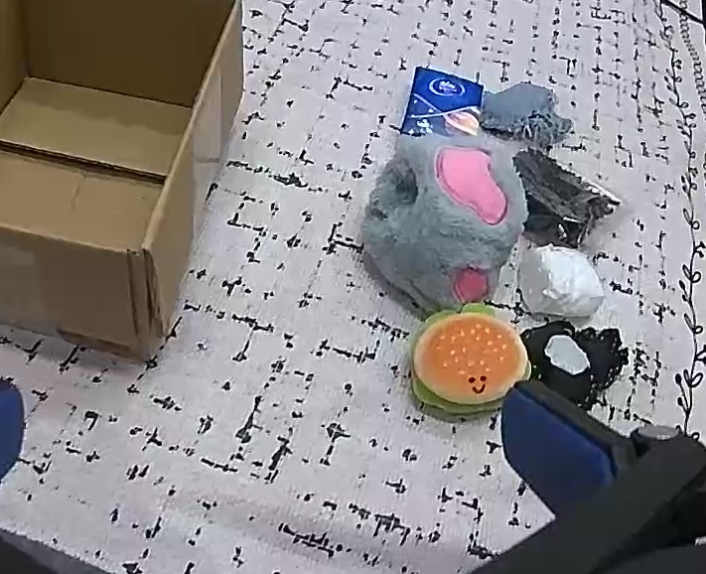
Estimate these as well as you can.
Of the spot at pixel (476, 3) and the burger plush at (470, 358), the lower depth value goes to the burger plush at (470, 358).
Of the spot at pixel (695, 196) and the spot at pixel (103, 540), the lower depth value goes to the spot at pixel (103, 540).
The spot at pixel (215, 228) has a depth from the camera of 42.0 centimeters.
